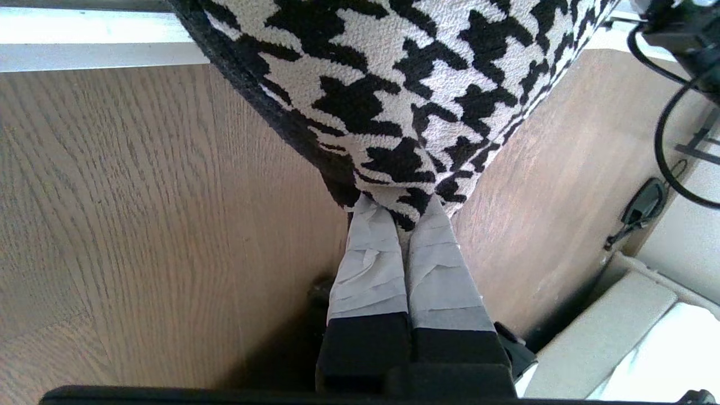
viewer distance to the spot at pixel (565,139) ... 0.867 meters
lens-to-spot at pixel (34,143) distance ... 0.247 meters
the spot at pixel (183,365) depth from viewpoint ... 0.422 meters
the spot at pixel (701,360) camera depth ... 1.471 meters
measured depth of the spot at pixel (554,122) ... 0.779 meters
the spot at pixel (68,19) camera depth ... 0.182 meters
